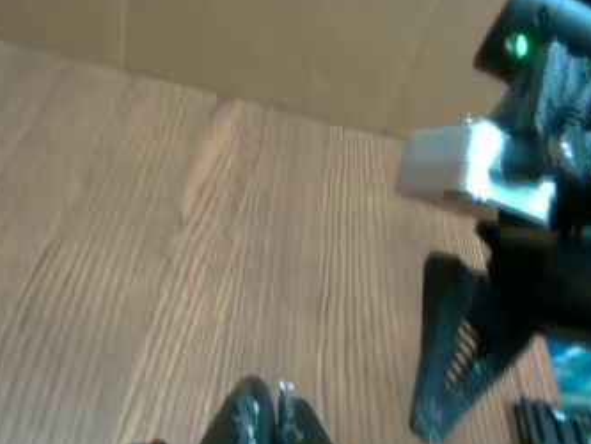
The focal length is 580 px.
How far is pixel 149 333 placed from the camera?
0.53 metres

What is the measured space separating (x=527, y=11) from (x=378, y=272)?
44.4 centimetres

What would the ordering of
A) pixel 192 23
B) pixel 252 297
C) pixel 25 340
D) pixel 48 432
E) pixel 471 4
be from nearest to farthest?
pixel 48 432 → pixel 25 340 → pixel 252 297 → pixel 471 4 → pixel 192 23

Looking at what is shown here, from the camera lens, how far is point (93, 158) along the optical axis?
67.0 centimetres

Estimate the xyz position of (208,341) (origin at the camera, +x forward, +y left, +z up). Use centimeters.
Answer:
(54.3, 8.2, -11.3)

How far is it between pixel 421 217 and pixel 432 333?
1.680ft

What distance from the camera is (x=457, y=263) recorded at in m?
0.25

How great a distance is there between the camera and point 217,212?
26.08 inches

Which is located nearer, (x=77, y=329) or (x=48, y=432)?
(x=48, y=432)

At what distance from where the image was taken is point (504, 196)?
0.18 meters

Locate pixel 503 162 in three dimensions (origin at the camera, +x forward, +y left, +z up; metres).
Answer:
(0.175, -0.062, 0.018)

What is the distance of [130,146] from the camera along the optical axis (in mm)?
701

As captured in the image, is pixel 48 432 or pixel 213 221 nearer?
pixel 48 432

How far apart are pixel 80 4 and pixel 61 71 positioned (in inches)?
3.66

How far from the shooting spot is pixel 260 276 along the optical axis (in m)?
0.61

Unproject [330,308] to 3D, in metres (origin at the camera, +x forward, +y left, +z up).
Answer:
(0.610, -0.037, -0.090)

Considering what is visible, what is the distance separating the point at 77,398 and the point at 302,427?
1.475ft

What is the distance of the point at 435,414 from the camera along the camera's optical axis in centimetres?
24.2

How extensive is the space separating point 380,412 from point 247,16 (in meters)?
0.50

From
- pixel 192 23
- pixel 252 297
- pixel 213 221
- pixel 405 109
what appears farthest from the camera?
pixel 405 109

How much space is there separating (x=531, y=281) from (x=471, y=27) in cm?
54.7

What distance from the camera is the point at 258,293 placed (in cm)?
59.6

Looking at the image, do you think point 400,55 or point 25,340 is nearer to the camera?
point 25,340
